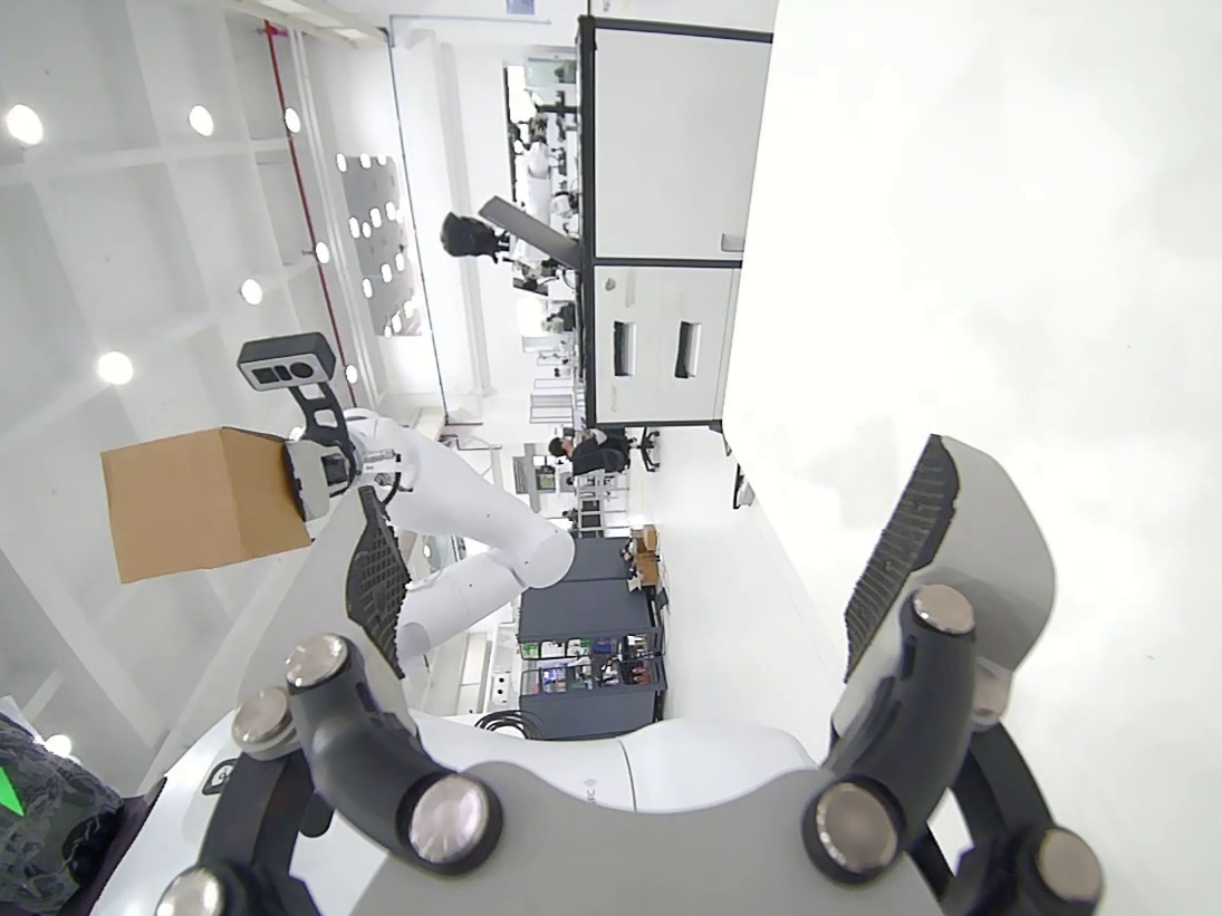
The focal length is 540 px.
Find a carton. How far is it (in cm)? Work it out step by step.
Location: (191, 503)
Opposite edges: (188, 433), (216, 568)
Apparent size = √((216 − 188)² + (568 − 433)²) = 138 px
Physical size ≈ 8.3 cm
Depth = focal length × physical size ÷ apparent size = 540 × 8.3 ÷ 138 = 32.5 cm
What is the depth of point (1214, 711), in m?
0.197
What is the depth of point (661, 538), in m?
5.638
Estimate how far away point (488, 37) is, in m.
6.348
